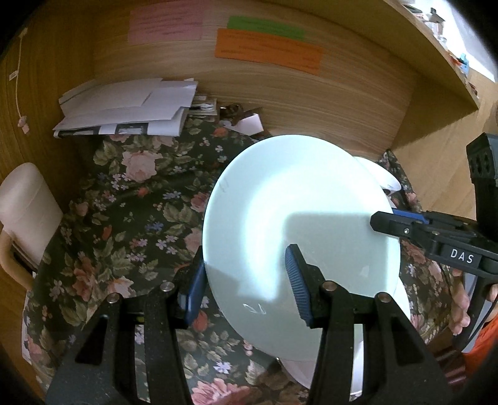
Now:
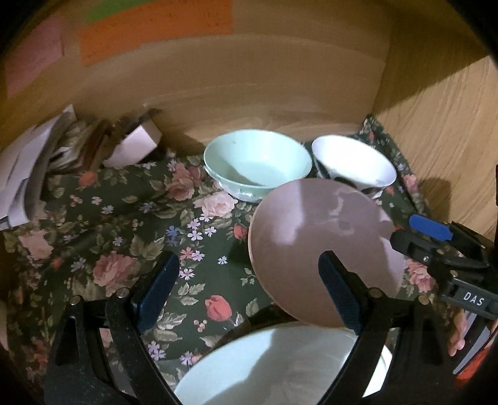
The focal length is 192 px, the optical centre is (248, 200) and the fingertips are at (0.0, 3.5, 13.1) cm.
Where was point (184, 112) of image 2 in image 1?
[275, 117]
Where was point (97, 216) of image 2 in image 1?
[212, 161]
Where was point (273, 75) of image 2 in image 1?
[334, 109]
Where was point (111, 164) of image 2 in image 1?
[235, 130]
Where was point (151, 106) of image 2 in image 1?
[257, 105]
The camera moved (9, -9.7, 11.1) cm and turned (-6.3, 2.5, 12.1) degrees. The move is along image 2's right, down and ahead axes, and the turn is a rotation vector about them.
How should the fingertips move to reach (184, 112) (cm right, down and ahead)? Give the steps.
In image 1: (275, 117)
Lens distortion: too large to triangulate
Depth ≈ 24.8 cm
Right of the camera ≈ -9.4 cm
Down from the camera ≈ -12.9 cm
From the fingertips = (right, down, depth) − fingertips = (-9.4, -12.9, 24.8) − (0.0, 3.5, 13.1) = (-9.4, -16.4, 11.7) cm
Between the fingers? no
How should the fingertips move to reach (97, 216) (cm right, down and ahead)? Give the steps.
In image 1: (212, 161)
Lens distortion: too large to triangulate
Depth ≈ 16.9 cm
Right of the camera ≈ -17.3 cm
Down from the camera ≈ 1.8 cm
From the fingertips = (right, down, depth) − fingertips = (-17.3, 1.8, 16.9) − (0.0, 3.5, 13.1) = (-17.3, -1.7, 3.8) cm
Between the fingers? no
